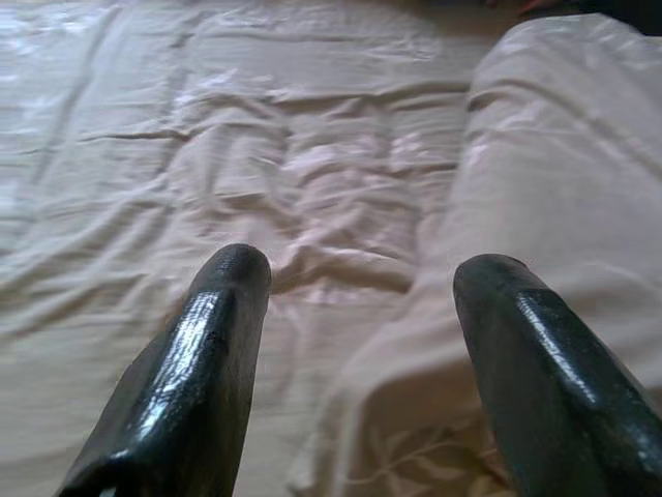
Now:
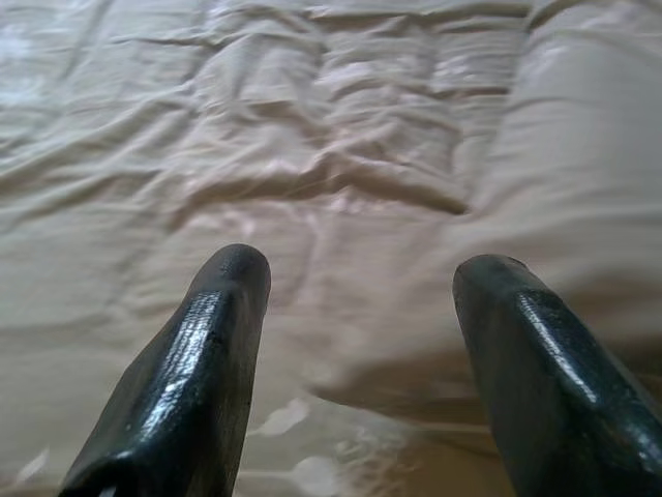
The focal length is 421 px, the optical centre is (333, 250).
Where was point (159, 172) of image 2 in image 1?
[142, 277]
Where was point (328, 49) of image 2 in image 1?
[291, 132]
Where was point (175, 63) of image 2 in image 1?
[147, 158]
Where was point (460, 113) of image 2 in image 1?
[419, 190]
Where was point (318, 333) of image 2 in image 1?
[309, 433]
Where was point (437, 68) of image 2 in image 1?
[393, 146]
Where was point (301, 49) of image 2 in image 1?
[266, 135]
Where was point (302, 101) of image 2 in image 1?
[273, 191]
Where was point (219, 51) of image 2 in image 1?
[189, 141]
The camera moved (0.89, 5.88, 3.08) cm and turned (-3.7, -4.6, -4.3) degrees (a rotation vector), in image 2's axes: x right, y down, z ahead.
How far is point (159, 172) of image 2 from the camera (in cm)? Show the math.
Same point in image 1: (142, 277)
Lens distortion: small
With the camera's turn undone = (142, 277) rotated by (3.7, 4.6, 4.3) degrees = (181, 237)
Shift in y = 237 - 172 = 65 px
Pixels from centre = 237 - 250 = -13 px
Depth = (focal length × move down - pixels from centre × move ahead) / shift = (421 × 5.88 - (-13) × 3.08) / 65 = (2475.48 - (-40.04)) / 65 = 2515.52 / 65 = 38.7 cm
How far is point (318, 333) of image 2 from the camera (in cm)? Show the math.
Same point in image 1: (309, 433)
Lens distortion: small
With the camera's turn undone = (309, 433) rotated by (3.7, 4.6, 4.3) degrees = (331, 400)
Shift in y = 400 - 333 = 67 px
Pixels from centre = 400 - 250 = 150 px
Depth = (focal length × move down - pixels from centre × move ahead) / shift = (421 × 5.88 - 150 × 3.08) / 67 = (2475.48 - 462) / 67 = 2013.48 / 67 = 30.1 cm
